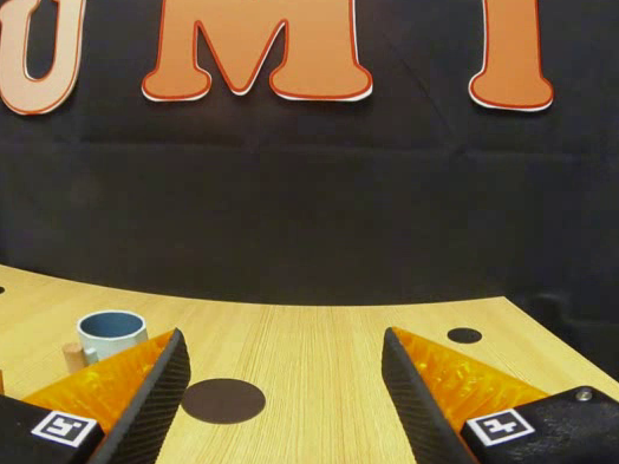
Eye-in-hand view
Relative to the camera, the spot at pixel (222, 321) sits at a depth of 58.1 centimetres.
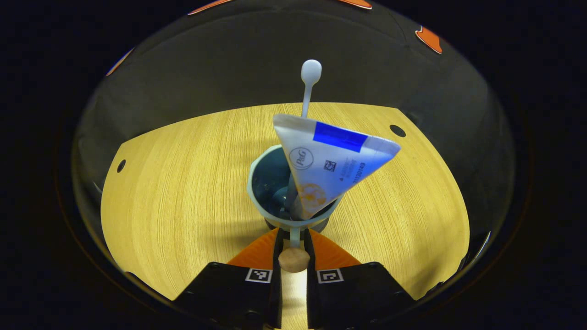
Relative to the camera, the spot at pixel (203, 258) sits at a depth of 16.7 centimetres.
